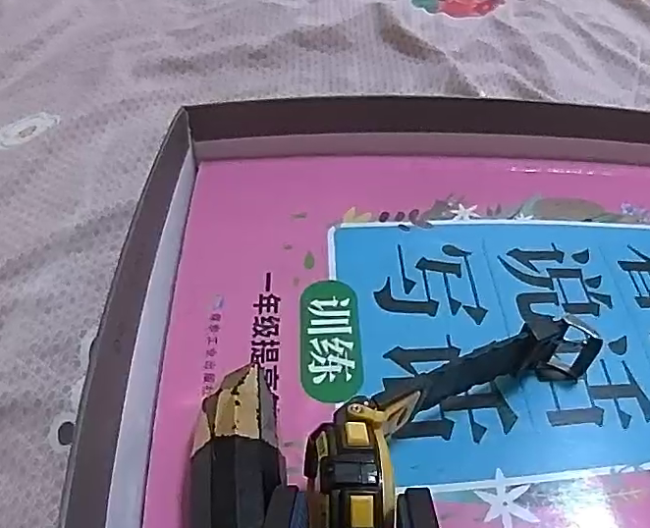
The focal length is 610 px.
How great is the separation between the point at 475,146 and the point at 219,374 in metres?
0.161

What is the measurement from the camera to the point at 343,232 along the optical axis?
240 mm

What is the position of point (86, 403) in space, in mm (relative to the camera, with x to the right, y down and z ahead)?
(-64, 36, 150)

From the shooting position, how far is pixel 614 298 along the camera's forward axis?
0.212m

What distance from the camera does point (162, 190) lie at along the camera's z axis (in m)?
0.228

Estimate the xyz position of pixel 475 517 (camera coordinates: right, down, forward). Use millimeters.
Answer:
(42, 70, 154)

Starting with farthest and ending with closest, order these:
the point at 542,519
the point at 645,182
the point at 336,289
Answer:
the point at 645,182, the point at 336,289, the point at 542,519

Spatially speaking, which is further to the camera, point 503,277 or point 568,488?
point 503,277

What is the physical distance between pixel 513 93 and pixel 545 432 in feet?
0.736

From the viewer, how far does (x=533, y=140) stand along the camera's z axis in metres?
0.272

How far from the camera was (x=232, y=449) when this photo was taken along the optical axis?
0.481ft

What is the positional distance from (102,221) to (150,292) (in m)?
0.063

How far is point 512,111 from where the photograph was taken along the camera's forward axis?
0.868ft

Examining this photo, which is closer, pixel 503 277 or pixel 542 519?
pixel 542 519

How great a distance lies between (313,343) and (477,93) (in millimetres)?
196

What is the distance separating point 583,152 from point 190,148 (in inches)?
7.30

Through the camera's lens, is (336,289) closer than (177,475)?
No

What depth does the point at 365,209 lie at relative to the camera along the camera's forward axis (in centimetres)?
24.9

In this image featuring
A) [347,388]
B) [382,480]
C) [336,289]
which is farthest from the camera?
[336,289]

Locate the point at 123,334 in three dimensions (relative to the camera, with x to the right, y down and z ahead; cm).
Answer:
(-6.3, 2.0, 18.0)

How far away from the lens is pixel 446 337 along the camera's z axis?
0.658 feet

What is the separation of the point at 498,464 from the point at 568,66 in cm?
29.7

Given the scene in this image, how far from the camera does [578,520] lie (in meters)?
0.151
